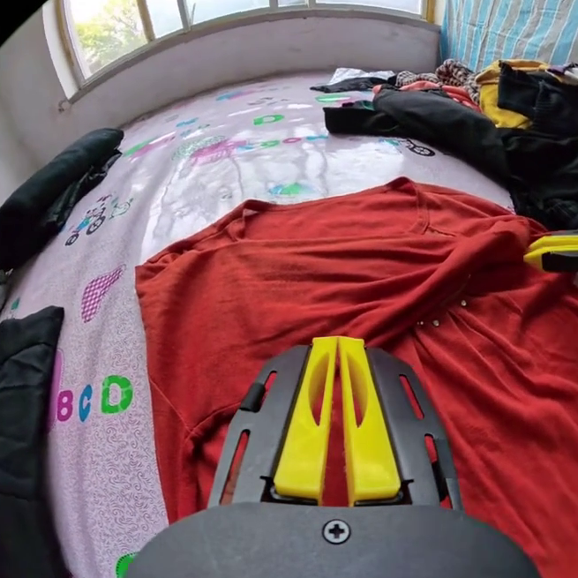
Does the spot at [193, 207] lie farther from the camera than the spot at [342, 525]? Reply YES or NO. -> YES
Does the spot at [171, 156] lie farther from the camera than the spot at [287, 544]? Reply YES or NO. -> YES
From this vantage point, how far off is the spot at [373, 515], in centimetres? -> 3.7 centimetres
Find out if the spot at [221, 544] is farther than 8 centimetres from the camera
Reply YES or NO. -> NO
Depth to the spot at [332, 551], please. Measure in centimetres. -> 3.1 centimetres
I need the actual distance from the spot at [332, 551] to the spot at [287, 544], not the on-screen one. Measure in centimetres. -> 1.0 centimetres
